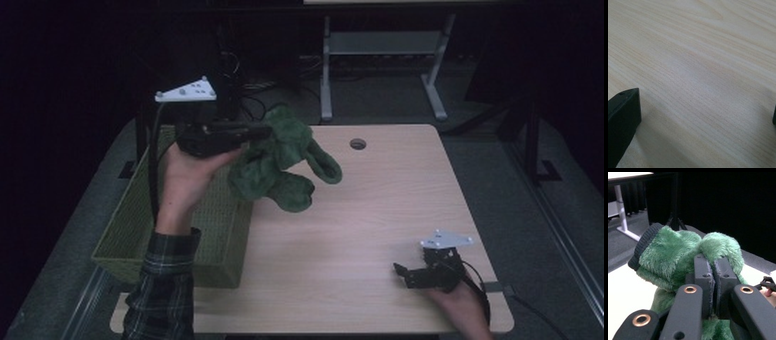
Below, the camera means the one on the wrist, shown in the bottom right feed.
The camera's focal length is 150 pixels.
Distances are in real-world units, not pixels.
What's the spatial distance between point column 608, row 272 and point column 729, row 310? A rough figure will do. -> 1.6m.
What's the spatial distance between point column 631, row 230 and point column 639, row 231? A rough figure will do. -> 0.1m.
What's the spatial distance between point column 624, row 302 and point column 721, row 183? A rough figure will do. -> 1.3m.
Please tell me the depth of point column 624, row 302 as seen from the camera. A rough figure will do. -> 0.4m.
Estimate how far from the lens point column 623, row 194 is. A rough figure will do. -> 2.1m.
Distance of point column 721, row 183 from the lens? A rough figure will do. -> 1.3m.
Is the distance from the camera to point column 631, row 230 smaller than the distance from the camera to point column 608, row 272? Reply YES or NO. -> NO.
